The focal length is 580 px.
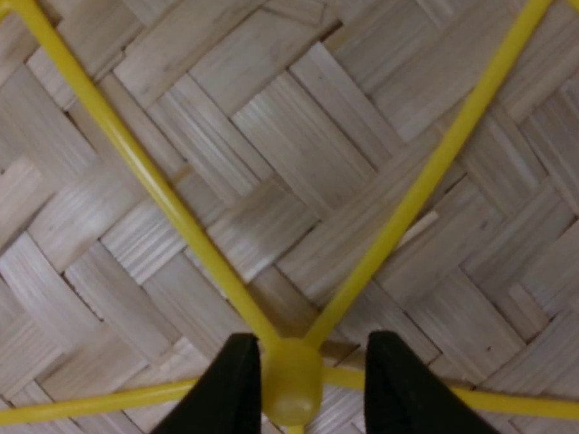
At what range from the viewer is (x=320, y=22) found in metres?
0.126

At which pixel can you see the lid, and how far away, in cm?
(280, 144), 13.2 cm

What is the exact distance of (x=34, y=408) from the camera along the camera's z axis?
0.507 feet

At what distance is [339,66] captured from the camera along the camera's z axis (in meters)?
0.128

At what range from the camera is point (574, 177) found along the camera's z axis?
132 mm

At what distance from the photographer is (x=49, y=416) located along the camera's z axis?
0.505ft

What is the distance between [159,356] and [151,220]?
0.035 meters

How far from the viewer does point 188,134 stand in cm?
13.3

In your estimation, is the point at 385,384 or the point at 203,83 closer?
the point at 385,384

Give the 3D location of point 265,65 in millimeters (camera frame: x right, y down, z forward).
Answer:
(-5, -33, 128)

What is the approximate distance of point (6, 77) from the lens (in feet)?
0.444

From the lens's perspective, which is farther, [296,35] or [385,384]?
[296,35]

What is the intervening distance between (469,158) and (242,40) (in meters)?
0.057

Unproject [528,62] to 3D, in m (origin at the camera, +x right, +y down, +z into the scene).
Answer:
(0.051, -0.033, 0.126)

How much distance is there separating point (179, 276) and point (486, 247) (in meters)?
0.073

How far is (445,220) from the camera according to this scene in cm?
13.4
